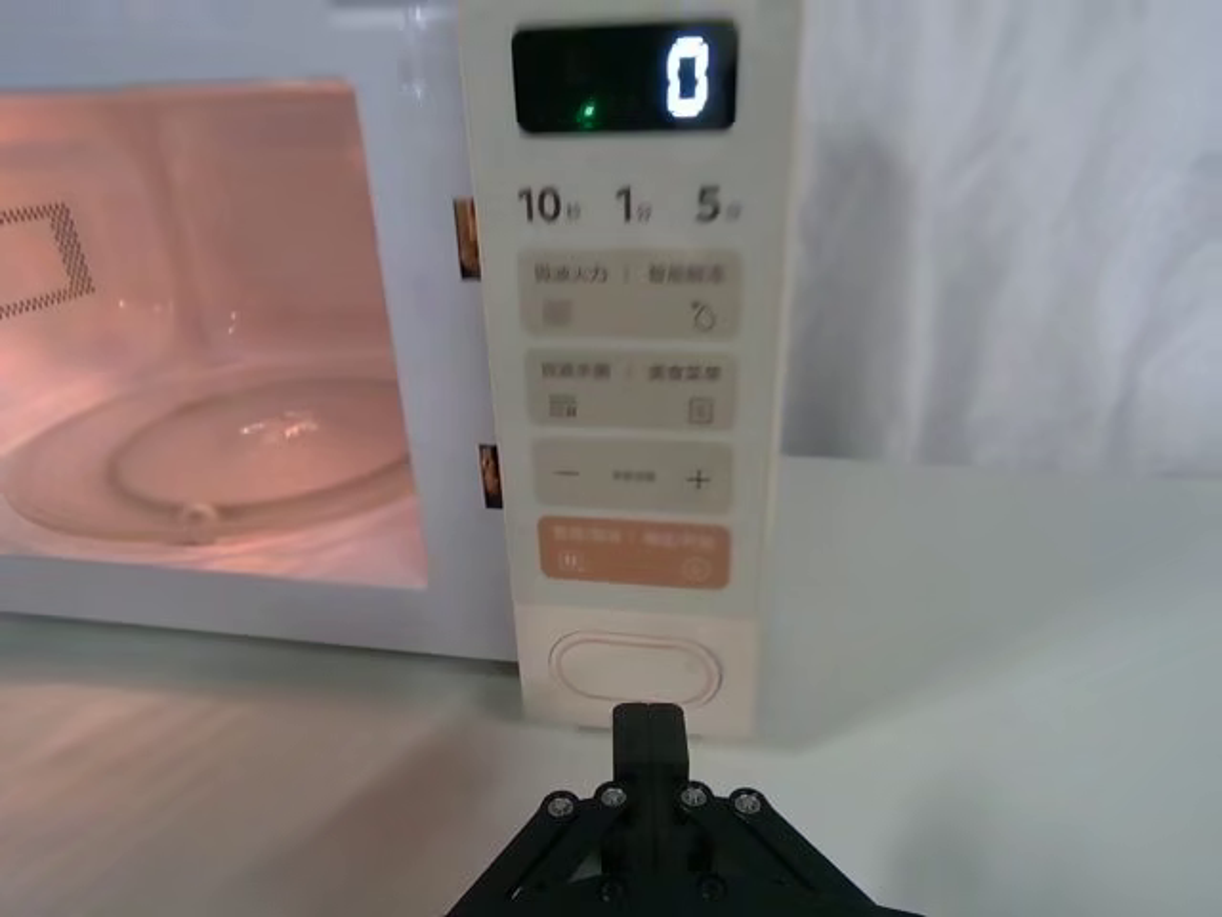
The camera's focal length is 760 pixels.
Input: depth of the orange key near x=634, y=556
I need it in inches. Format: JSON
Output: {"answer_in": 9.1}
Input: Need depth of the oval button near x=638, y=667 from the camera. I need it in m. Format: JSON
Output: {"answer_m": 0.251}
